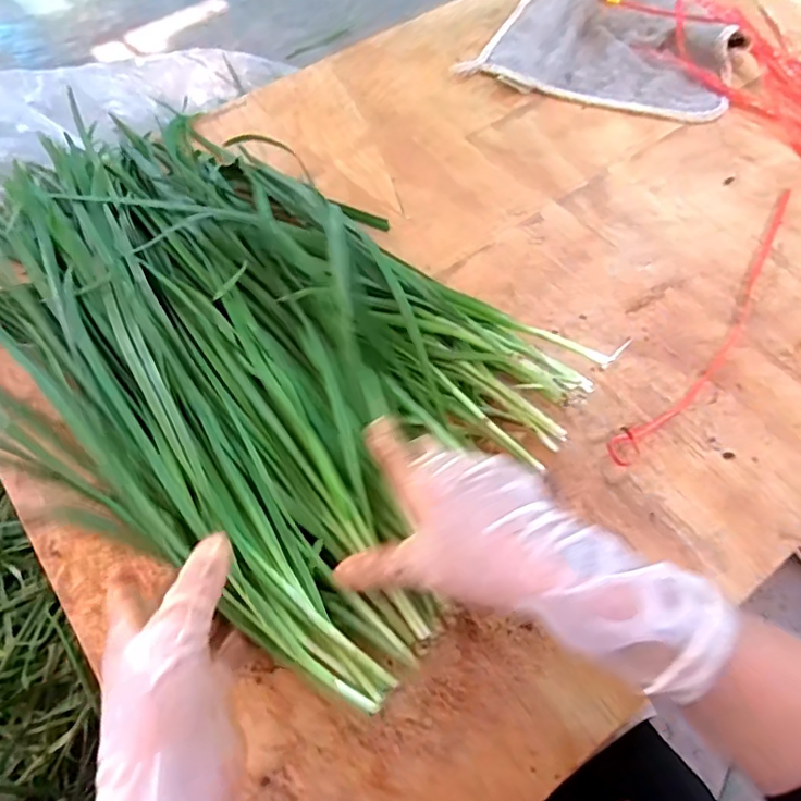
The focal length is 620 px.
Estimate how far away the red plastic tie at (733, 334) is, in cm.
46.8
